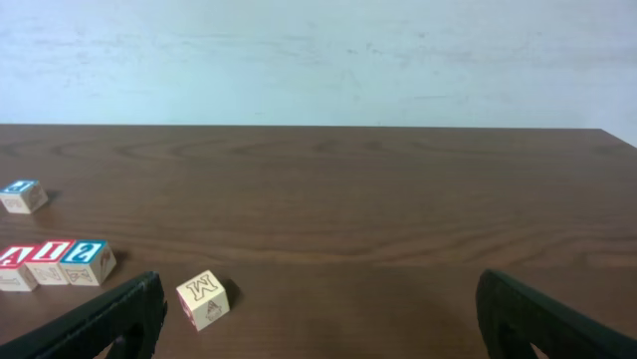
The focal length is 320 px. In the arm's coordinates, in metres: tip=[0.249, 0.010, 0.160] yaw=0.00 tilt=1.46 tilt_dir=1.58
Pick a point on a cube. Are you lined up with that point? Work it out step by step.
Cube: at (202, 295)
Where the gripper would land, going straight down: below the image
Gap right in the image ≈ -0.094 m
Gap up in the image ≈ 0.110 m
Image right, in the arm's axes = (cos(yaw), sin(yaw)) = (cos(0.00), sin(0.00)) = (1.000, 0.000)
Image up, in the arm's axes = (-sin(yaw), cos(yaw)) = (0.000, 1.000)
Move = gap right · image right + gap up · image up = -0.094 · (1.000, 0.000) + 0.110 · (0.000, 1.000) = (-0.094, 0.110) m
Target = tip + move = (0.249, 0.010) + (-0.094, 0.110) = (0.155, 0.120) m
Length of the move = √((-0.094)² + 0.110²) = 0.145 m
Lined up (within 0.02 m)? 0.145 ≥ 0.02, so no
